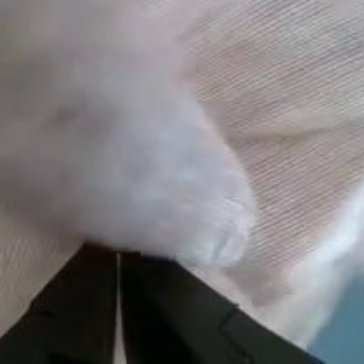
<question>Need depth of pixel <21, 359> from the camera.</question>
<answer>5.9 centimeters</answer>
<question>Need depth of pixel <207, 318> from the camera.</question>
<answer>7.4 centimeters</answer>
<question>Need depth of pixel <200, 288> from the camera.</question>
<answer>8.4 centimeters</answer>
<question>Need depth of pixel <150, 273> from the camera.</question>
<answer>8.7 centimeters</answer>
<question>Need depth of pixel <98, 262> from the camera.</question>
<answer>8.9 centimeters</answer>
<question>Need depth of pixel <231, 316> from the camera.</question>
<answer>7.5 centimeters</answer>
